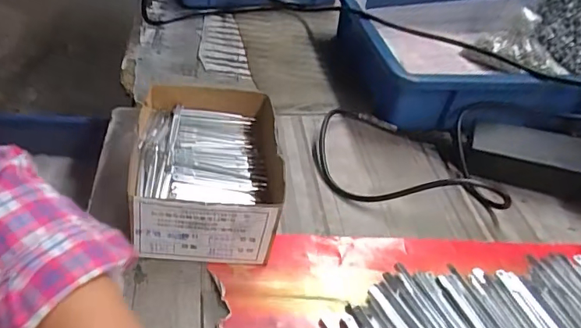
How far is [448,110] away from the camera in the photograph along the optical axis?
0.55 metres

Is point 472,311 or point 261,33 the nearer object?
point 472,311

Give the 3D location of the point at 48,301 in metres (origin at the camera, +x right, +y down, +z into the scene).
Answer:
(-0.119, 0.068, 0.212)

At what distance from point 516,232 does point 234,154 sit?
0.892ft

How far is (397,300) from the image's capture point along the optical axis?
0.37m

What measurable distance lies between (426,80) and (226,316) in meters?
0.32

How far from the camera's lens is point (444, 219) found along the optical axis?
47.4 cm

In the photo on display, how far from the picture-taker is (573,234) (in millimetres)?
482

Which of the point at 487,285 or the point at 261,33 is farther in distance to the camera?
the point at 261,33

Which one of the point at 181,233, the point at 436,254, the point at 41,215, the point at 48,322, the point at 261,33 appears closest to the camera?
the point at 48,322

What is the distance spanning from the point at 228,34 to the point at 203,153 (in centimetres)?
30.8

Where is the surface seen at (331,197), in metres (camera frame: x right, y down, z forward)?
(0.036, 0.032, 0.470)

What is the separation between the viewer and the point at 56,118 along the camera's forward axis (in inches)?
24.51

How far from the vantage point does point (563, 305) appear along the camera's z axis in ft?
1.25

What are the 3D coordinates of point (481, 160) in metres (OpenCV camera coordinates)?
(0.184, -0.003, 0.510)

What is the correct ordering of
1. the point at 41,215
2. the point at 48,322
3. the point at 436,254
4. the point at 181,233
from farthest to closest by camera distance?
1. the point at 436,254
2. the point at 181,233
3. the point at 41,215
4. the point at 48,322

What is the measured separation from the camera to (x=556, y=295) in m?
0.39

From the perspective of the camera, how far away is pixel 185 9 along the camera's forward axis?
2.370 ft

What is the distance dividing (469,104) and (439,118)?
32 mm

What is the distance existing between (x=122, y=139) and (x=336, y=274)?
0.25 m

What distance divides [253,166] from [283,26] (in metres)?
0.37

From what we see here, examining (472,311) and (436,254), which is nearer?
(472,311)

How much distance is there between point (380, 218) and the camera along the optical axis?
463 mm
